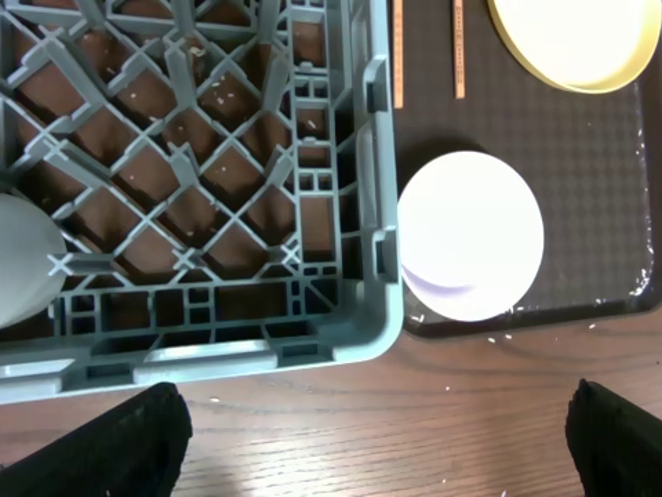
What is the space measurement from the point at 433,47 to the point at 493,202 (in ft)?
0.447

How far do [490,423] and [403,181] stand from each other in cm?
21.2

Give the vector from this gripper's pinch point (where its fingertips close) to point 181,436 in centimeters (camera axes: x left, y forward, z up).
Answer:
(4.0, 0.6, -0.8)

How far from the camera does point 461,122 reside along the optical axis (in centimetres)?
36.1

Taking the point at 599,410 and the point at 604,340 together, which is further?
the point at 604,340

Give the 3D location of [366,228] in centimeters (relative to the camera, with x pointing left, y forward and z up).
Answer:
(-2.2, 27.0, 1.2)

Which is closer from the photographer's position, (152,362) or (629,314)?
(152,362)

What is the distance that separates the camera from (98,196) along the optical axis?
0.301m

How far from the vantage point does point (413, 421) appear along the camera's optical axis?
1.138 feet

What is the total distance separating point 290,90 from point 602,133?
28.8 centimetres

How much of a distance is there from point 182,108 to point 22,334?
0.170 m

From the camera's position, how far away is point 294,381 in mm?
329

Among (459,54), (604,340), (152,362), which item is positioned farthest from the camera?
(604,340)

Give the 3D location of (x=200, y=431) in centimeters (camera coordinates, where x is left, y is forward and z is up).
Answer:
(8.9, 31.5, -12.5)

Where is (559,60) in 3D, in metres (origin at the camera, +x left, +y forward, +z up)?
(-0.205, 0.382, 0.169)

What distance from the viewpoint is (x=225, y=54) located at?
0.310m

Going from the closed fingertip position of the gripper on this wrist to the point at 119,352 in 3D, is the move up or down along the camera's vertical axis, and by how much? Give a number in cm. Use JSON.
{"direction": "down", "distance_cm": 2.6}

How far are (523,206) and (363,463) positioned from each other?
0.228 meters

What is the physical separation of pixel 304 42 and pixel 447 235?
0.180m

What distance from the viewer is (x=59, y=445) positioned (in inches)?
2.92

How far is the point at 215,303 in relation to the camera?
1.014 feet

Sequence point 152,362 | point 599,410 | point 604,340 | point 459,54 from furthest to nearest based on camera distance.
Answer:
point 604,340, point 459,54, point 152,362, point 599,410

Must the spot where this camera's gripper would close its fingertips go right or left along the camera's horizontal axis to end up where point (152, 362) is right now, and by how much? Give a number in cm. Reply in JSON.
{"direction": "left", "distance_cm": 9.6}

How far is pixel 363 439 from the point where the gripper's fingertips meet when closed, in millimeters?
268

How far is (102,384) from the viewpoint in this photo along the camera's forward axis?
0.213 m

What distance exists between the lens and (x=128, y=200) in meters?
0.299

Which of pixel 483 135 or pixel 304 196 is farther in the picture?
pixel 483 135
